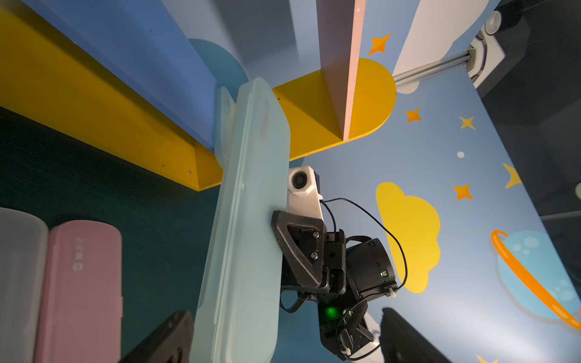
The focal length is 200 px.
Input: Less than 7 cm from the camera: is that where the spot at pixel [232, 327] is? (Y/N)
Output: N
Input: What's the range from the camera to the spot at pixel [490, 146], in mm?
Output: around 688 mm
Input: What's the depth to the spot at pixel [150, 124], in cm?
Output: around 42.3 cm
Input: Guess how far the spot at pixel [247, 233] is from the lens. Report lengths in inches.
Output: around 5.5 in
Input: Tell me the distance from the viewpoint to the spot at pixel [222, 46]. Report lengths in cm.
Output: around 51.7 cm
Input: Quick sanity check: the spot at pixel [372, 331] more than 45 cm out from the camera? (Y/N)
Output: N
